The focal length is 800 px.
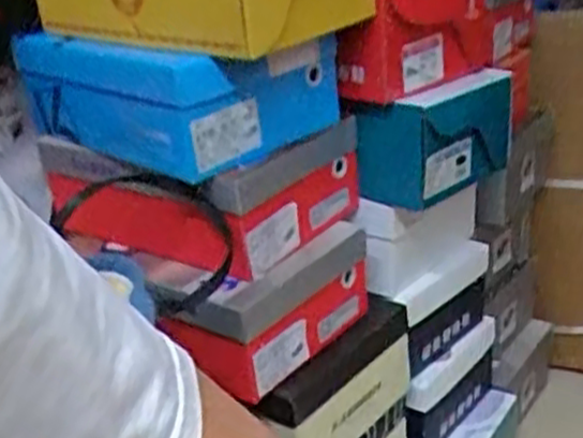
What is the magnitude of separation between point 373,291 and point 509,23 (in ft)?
1.158

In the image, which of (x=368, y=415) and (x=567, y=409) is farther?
(x=567, y=409)

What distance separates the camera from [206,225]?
810 millimetres

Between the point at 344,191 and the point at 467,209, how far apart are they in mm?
196

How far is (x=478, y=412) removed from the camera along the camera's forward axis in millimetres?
1104

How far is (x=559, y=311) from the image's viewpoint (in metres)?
1.274

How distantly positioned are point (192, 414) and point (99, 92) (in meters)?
0.605

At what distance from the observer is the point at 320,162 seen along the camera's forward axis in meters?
0.876

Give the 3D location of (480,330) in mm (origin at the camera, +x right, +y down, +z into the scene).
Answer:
(254, 149, 1071)

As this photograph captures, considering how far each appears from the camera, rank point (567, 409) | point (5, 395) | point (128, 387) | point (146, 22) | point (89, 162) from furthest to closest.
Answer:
point (567, 409) → point (89, 162) → point (146, 22) → point (128, 387) → point (5, 395)

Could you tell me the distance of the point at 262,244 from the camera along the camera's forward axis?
81.8 cm

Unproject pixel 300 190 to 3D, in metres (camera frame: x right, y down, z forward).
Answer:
(0.010, -0.030, 0.860)

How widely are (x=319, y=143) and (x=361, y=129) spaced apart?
0.091m

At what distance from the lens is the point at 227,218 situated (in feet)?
2.573

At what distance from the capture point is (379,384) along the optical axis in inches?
36.03

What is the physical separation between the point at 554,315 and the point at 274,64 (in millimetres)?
716

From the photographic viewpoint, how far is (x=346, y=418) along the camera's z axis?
2.914 ft

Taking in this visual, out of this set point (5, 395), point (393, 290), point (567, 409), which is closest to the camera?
point (5, 395)

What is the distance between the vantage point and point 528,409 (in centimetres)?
122.7

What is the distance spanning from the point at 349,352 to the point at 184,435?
1.951ft

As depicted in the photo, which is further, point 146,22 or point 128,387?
point 146,22

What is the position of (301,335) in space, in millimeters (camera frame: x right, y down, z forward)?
(11, 122, 846)

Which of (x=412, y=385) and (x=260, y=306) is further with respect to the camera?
(x=412, y=385)
